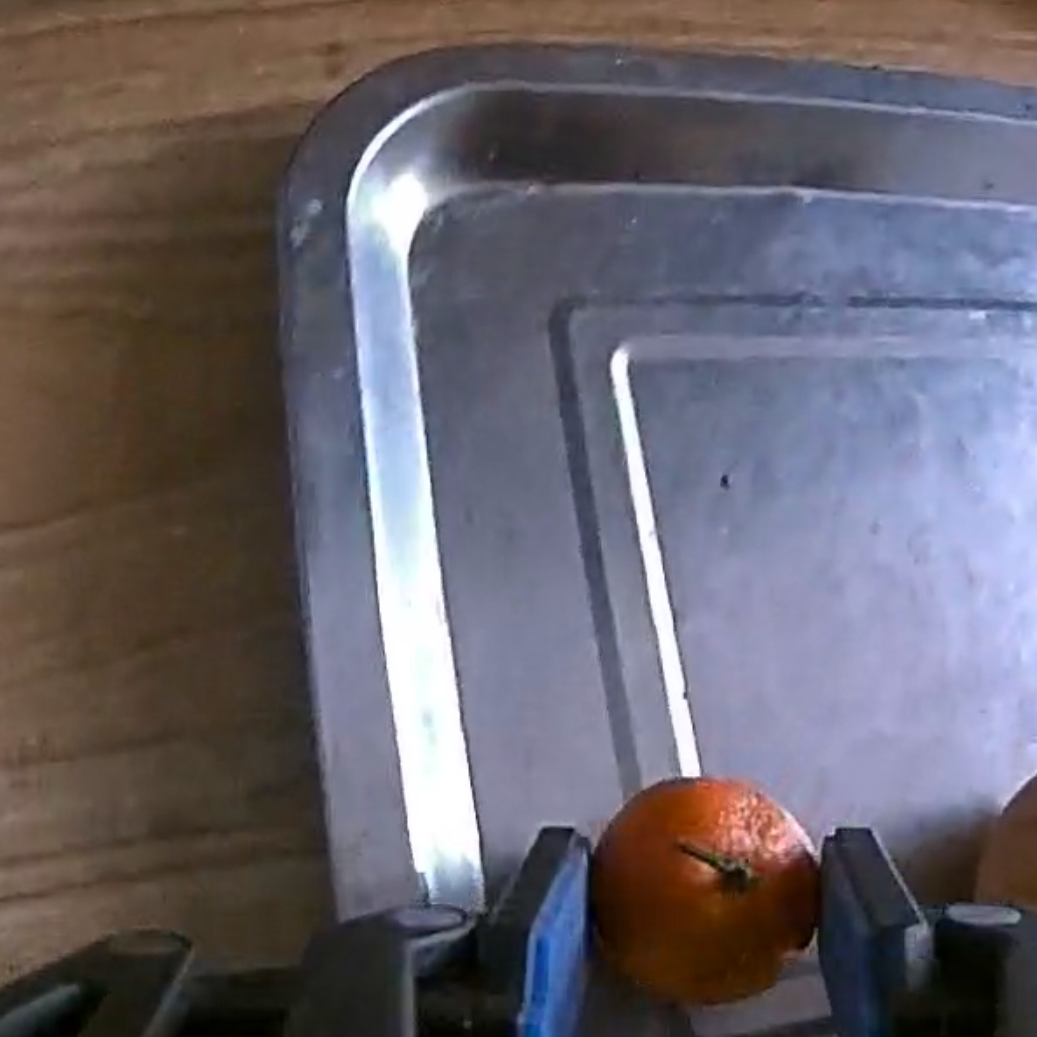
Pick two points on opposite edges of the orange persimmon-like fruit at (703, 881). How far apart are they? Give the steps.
Real span ≈ 2.6 cm
Opposite edges: (703, 779), (703, 1004)
Span in the image = 1004 - 779 = 225 px
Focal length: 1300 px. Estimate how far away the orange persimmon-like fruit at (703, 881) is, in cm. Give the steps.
Distance = focal length * real span / span in the image = 1300 * 2.6 / 225 = 15.0 cm
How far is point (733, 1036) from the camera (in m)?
0.174
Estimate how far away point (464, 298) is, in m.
0.202
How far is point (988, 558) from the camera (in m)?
0.217
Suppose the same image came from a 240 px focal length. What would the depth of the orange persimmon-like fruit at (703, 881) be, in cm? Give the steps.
Distance = focal length * real span / span in the image = 240 * 2.6 / 225 = 2.8 cm
